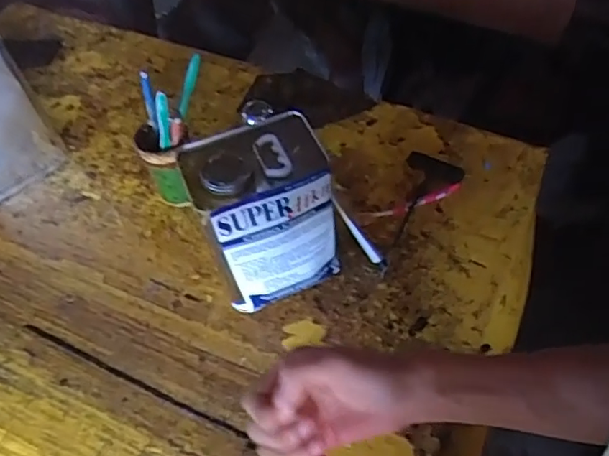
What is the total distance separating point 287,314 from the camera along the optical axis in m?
0.78

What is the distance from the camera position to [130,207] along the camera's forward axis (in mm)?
928

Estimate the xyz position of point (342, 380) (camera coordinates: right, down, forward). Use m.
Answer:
(0.025, 0.098, 0.360)

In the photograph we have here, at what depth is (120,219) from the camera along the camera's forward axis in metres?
0.92

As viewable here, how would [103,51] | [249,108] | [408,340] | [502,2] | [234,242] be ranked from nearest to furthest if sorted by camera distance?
[234,242] < [408,340] < [249,108] < [103,51] < [502,2]

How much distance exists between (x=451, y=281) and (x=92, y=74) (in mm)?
828

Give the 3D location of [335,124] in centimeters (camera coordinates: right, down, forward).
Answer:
(5.6, -18.2, 98.8)

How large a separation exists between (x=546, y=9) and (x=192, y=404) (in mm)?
1228

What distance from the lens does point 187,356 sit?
2.485 feet

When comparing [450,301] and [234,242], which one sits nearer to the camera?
[234,242]

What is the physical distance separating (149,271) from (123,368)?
0.15 m

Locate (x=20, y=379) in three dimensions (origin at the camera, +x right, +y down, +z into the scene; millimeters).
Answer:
(-361, 195, 770)

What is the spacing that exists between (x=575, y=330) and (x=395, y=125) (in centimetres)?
136.1

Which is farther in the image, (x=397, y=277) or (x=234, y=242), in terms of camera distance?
(x=397, y=277)

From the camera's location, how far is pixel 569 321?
1915mm

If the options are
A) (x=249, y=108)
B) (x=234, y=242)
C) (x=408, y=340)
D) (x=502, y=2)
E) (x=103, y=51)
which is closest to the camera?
(x=234, y=242)

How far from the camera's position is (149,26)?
191.9cm

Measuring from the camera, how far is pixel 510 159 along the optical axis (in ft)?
3.00

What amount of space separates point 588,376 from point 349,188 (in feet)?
1.79

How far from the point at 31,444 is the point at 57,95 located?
0.67 m

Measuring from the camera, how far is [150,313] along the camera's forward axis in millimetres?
806

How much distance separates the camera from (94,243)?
89.6 centimetres
